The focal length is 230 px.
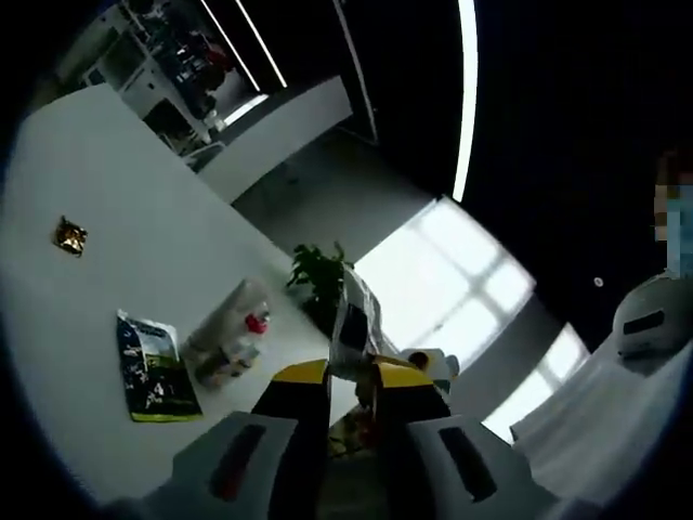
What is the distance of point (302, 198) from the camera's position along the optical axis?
10.723 ft

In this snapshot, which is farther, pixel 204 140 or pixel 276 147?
pixel 276 147

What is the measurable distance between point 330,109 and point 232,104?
10.461ft

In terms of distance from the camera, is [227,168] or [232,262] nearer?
[232,262]

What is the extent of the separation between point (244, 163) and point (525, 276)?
379.7 cm

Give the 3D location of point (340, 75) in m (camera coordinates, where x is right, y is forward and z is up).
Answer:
(-0.142, 2.310, 2.429)

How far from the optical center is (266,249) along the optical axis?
1.317m

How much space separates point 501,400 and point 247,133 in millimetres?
4239

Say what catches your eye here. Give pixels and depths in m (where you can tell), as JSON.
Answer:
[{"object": "white table", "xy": [130, 173]}, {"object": "red-capped bottle", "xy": [257, 322], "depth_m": 0.330}, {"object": "small gold wrapper", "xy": [72, 235]}, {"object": "green packet", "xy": [154, 368]}]

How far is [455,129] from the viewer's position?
2.235 metres

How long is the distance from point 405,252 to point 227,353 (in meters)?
2.558

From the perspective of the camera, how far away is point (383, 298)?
8.350ft

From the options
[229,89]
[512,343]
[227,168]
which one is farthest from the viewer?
[229,89]

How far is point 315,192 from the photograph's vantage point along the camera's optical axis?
327.0 centimetres

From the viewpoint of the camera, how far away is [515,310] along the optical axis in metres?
2.080

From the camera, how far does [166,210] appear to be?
47.7cm

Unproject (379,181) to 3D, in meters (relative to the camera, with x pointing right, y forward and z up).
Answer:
(0.404, 3.139, 1.113)

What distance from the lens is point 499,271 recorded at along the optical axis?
2.301 metres
